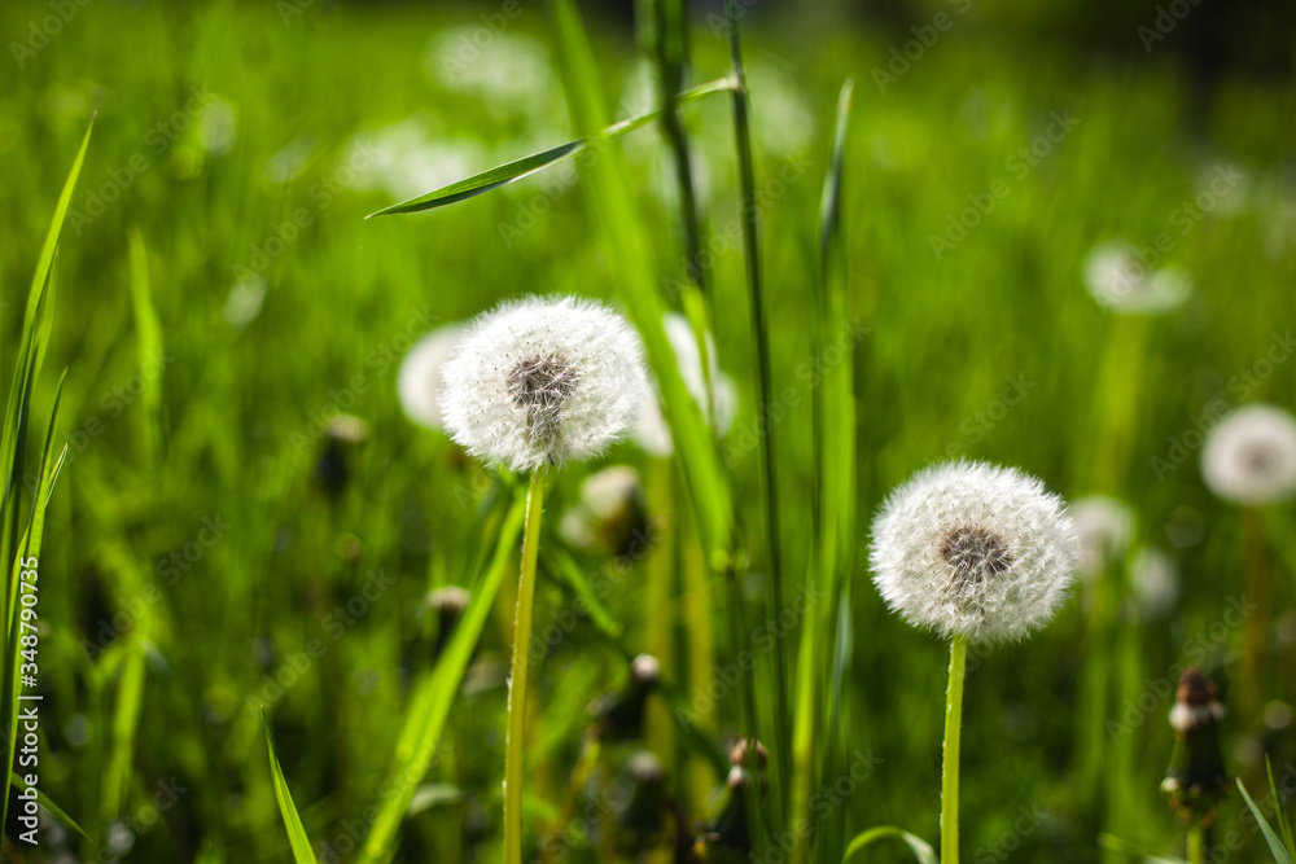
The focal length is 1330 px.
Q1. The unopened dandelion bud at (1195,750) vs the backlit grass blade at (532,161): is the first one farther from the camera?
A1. yes

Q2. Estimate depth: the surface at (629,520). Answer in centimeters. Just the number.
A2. 42.9

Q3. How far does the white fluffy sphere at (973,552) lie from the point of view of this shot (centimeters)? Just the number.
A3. 28.3

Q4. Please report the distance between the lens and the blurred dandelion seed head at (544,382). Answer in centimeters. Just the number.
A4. 29.1

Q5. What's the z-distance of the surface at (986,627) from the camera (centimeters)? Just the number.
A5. 27.8

